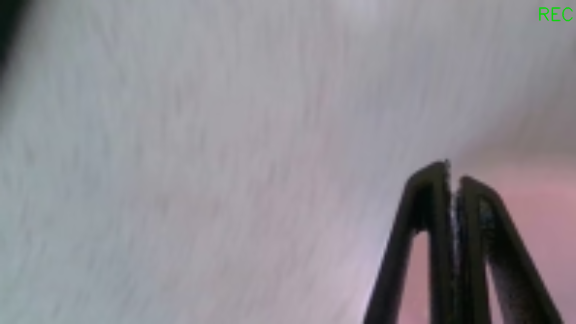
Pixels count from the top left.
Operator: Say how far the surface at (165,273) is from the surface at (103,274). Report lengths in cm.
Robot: About 2.4 cm
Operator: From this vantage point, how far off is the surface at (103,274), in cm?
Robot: About 25.3 cm
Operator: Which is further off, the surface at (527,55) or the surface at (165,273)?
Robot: The surface at (165,273)
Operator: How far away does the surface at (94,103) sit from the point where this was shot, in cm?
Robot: About 22.6 cm
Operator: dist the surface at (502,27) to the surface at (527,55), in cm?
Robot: About 1.5 cm
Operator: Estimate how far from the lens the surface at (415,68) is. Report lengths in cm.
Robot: About 21.9 cm
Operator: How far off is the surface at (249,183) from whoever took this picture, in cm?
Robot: About 23.5 cm
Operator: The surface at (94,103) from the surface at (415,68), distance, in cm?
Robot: About 11.6 cm
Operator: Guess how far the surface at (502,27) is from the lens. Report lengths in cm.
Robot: About 21.4 cm
